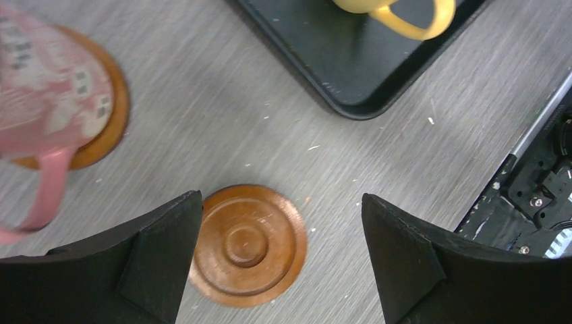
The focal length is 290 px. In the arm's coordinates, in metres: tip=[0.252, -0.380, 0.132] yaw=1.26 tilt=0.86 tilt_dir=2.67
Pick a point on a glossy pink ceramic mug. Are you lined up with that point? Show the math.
Glossy pink ceramic mug: pixel (56, 92)
Going straight down, the gripper lands at: (258, 180)
Error right in the image: about -0.113 m
Error up in the image: about 0.054 m
Image right, in the arm's axes = (cos(yaw), sin(yaw)) = (cos(1.26), sin(1.26)) = (0.306, 0.952)
Image up, in the arm's axes = (-sin(yaw), cos(yaw)) = (-0.952, 0.306)
Move = error right * image right + error up * image up = -0.113 * (0.306, 0.952) + 0.054 * (-0.952, 0.306) = (-0.086, -0.091) m
New position = tip + move = (0.252, -0.380) + (-0.086, -0.091) = (0.166, -0.471) m
Length of the move = sqrt((-0.086)^2 + (-0.091)^2) = 0.125 m
Lined up (within 0.02 m)? 0.125 >= 0.02, so no
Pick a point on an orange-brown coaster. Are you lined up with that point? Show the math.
Orange-brown coaster: pixel (249, 256)
Going straight down, the gripper lands at: (258, 180)
Error right in the image: about -0.009 m
Error up in the image: about -0.068 m
Image right, in the arm's axes = (cos(yaw), sin(yaw)) = (cos(1.26), sin(1.26)) = (0.306, 0.952)
Image up, in the arm's axes = (-sin(yaw), cos(yaw)) = (-0.952, 0.306)
Move = error right * image right + error up * image up = -0.009 * (0.306, 0.952) + (-0.068) * (-0.952, 0.306) = (0.062, -0.029) m
New position = tip + move = (0.252, -0.380) + (0.062, -0.029) = (0.314, -0.409) m
Length of the move = sqrt(0.062^2 + (-0.029)^2) = 0.068 m
Lined up (within 0.02 m)? 0.068 >= 0.02, so no
